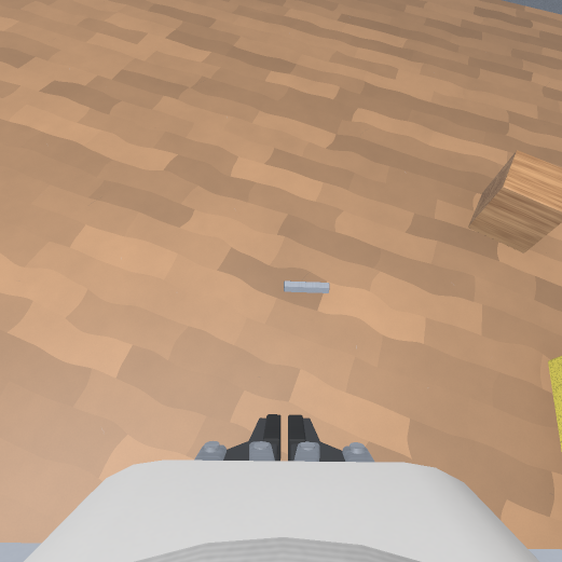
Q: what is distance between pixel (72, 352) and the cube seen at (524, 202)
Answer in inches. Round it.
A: 14 in.
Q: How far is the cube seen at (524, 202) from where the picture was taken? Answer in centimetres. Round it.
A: 27 cm.
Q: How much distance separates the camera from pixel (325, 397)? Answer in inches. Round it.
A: 9 in.
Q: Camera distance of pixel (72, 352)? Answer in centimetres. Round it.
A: 24 cm.
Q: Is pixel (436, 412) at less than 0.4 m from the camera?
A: Yes.
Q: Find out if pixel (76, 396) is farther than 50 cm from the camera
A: No.
